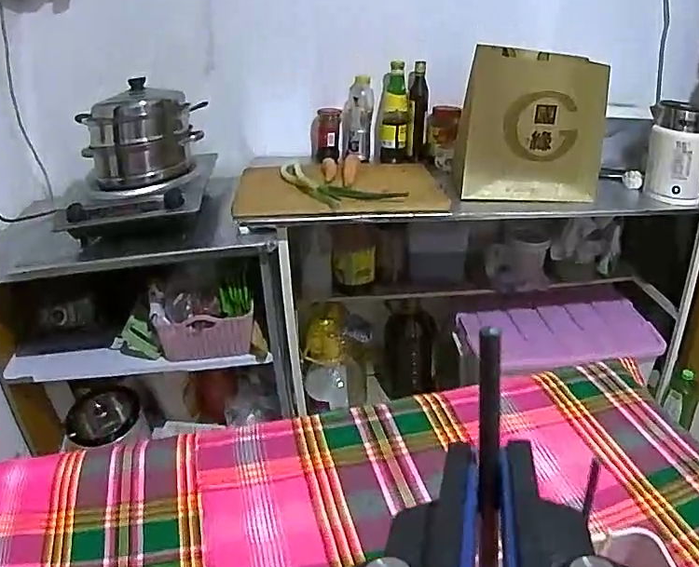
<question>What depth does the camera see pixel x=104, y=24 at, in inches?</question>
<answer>Approximately 51.5 in.</answer>
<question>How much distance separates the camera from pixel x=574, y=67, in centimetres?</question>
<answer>Roughly 102.2 cm.</answer>
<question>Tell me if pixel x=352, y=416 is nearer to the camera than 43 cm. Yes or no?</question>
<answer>no</answer>
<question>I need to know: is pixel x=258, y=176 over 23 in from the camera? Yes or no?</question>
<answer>yes</answer>
